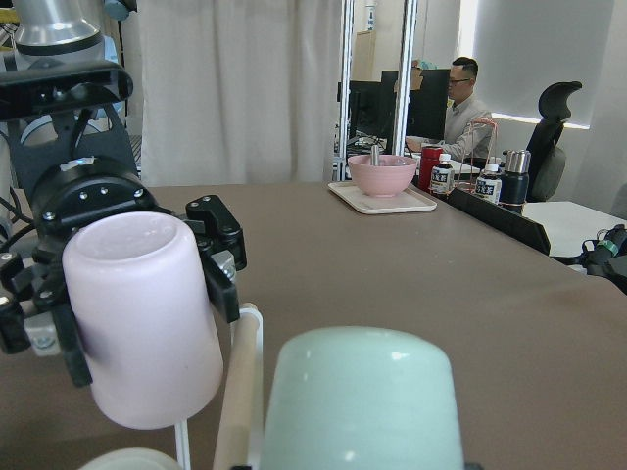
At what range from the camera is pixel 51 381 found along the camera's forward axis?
493 millimetres

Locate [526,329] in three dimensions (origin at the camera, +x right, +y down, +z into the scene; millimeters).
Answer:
(287, 130, 614)

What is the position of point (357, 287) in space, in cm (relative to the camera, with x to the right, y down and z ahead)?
(6.8, 8.7, 73.0)

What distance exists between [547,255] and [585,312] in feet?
0.837

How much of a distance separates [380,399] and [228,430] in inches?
4.32

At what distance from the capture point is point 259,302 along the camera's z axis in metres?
0.676

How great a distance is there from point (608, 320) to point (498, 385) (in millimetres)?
257

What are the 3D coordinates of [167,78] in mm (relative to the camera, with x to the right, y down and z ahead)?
(-581, -609, 1781)

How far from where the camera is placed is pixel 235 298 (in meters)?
0.220

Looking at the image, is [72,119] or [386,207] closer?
[72,119]

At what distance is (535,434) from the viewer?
43.3 centimetres

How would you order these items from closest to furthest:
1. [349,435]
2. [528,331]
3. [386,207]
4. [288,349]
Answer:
[349,435] → [288,349] → [528,331] → [386,207]

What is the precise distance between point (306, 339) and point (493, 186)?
1133mm

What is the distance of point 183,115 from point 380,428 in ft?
6.148

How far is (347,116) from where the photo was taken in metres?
2.002

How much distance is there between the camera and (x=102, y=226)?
209 mm

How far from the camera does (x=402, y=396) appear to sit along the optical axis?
12.3 cm

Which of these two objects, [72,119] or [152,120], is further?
[152,120]

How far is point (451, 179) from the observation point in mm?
1311

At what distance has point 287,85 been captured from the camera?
1.908 m

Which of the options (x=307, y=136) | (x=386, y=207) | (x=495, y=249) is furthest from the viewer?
(x=307, y=136)

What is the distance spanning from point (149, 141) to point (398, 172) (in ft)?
3.626

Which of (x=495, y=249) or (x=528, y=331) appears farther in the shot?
(x=495, y=249)
